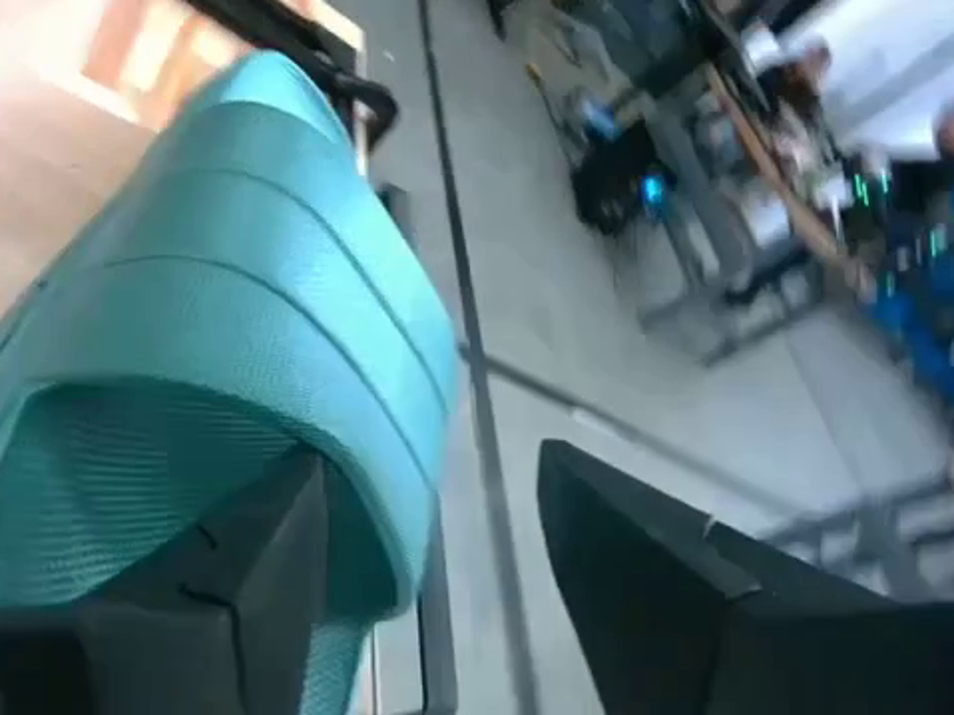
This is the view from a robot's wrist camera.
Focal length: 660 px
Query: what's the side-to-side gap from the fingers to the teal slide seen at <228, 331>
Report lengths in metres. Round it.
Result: 0.04 metres left.
